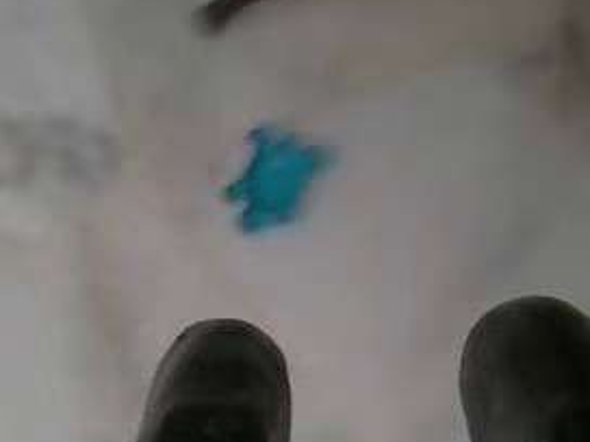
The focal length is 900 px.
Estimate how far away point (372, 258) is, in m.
0.78
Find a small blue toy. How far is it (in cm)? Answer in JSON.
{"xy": [285, 161], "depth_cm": 78.3}
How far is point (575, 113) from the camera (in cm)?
80.4
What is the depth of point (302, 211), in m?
0.79
